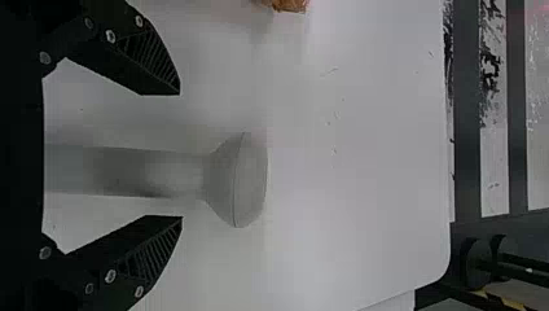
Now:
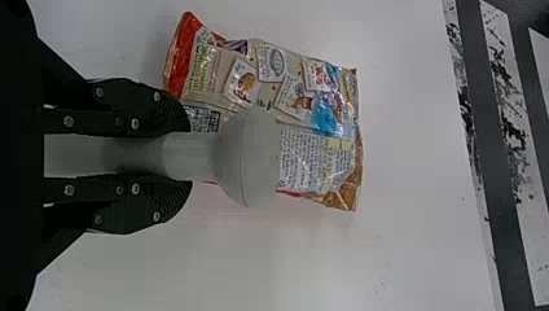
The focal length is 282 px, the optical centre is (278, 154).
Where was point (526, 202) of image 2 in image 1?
[489, 127]
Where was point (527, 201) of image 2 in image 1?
[491, 126]
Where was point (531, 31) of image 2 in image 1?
out of view
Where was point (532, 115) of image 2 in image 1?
[511, 44]
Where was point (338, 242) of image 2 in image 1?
[288, 64]
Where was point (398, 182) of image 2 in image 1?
[362, 16]
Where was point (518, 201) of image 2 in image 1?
[482, 125]
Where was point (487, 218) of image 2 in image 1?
[452, 139]
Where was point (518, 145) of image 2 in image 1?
[491, 72]
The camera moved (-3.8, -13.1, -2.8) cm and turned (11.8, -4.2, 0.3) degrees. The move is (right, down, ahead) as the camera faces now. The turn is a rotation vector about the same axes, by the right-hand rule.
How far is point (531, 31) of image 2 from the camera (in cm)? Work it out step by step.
Same point in image 1: out of view, so can't triangulate
Depth ≈ 255.4 cm
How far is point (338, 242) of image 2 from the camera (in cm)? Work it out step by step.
Same point in image 1: (288, 64)
Lens distortion: small
With the camera's turn undone = (288, 64) rotated by (-11.8, 4.2, -0.3) degrees = (308, 124)
Disparity in y = 124 - 242 = -118 px
Pixels from centre = 124 - 154 = -30 px
Depth = (focal length × move down - pixels from centre × move ahead) / disparity = (282 × (-13.1) - (-30) × (-2.8)) / (-118) = (-3694.2 - 84) / (-118) = -3778.2 / (-118) = 32.0 cm
